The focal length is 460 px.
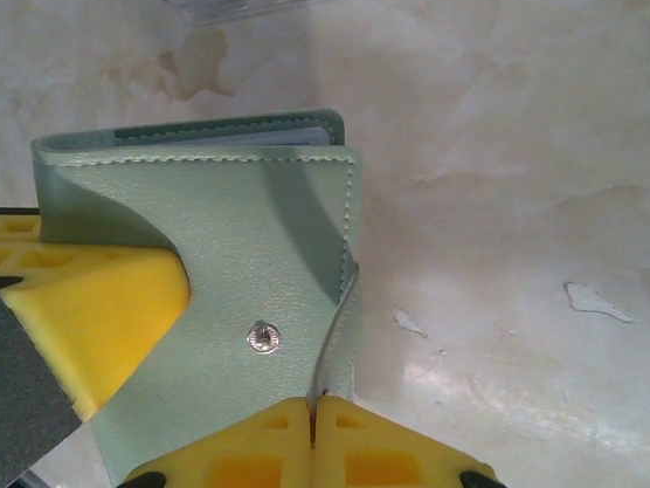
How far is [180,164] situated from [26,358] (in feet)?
0.168

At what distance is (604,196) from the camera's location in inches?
4.61

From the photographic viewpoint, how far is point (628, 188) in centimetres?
11.4

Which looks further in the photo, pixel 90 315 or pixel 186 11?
pixel 186 11

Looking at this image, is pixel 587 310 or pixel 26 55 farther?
pixel 26 55

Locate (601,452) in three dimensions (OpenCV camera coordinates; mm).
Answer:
(75, 57, 126)

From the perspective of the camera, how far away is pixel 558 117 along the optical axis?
120 millimetres

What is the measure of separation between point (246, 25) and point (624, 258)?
5.56 inches

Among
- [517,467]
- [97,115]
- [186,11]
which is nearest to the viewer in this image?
[517,467]

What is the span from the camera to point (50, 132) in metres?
0.244

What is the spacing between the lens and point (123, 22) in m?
0.200

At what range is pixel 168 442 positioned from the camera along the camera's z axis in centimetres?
12.6

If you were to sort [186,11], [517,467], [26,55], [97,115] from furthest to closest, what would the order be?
[26,55]
[97,115]
[186,11]
[517,467]

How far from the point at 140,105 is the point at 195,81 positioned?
3.6 cm

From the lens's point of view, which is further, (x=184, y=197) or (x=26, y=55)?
(x=26, y=55)

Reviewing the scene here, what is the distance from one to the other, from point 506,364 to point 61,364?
11.7cm

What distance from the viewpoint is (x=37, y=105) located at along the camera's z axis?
0.811ft

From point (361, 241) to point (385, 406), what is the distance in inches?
2.29

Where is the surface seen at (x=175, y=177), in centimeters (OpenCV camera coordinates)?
(-3.4, -1.5, 10.4)

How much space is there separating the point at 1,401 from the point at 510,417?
5.17 inches

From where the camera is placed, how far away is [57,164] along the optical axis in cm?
9.8

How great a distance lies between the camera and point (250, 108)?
17.1 cm

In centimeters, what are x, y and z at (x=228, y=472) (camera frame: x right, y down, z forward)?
(-1.5, 3.5, 7.0)
